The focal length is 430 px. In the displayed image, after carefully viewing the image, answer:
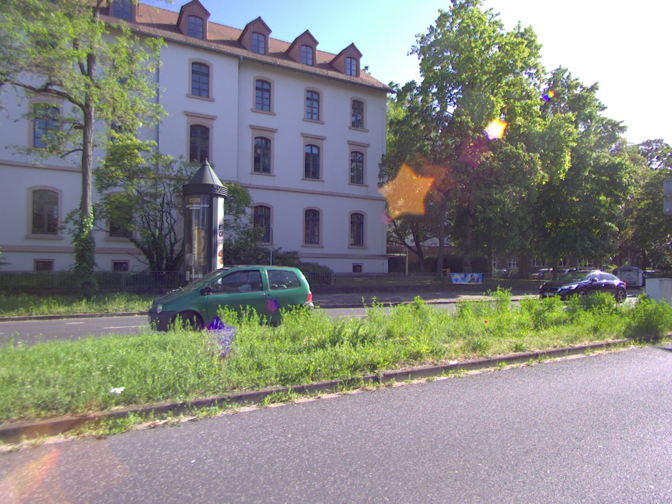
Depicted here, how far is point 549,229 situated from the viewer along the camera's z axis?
108ft

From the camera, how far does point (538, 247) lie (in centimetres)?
3227

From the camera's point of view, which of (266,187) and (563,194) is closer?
(266,187)

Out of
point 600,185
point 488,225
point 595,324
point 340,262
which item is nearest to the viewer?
point 595,324

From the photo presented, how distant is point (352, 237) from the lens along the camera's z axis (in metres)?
30.4

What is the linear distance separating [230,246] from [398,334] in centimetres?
1663

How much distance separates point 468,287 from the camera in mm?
26721

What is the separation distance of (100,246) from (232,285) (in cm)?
1709

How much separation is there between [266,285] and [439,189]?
20.9 m

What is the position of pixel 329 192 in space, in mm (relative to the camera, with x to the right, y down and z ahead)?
(-436, -3876, 29275)

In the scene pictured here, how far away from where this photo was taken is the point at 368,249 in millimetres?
30720

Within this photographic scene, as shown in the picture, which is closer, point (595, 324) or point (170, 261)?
point (595, 324)

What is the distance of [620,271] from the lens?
109ft

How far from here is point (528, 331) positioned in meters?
7.78

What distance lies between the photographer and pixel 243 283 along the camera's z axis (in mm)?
9063

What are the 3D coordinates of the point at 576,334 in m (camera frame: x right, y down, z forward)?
(4.27, 1.42, 7.75)

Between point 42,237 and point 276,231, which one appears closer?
point 42,237

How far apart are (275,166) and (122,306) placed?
15334 mm

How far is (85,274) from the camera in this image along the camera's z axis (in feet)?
46.9

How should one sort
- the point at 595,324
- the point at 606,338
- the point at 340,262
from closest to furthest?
1. the point at 606,338
2. the point at 595,324
3. the point at 340,262

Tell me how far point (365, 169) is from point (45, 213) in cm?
2077

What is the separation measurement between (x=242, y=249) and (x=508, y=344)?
839 inches

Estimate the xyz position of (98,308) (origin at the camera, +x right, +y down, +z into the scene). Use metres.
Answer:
(-7.67, 1.74, 13.89)
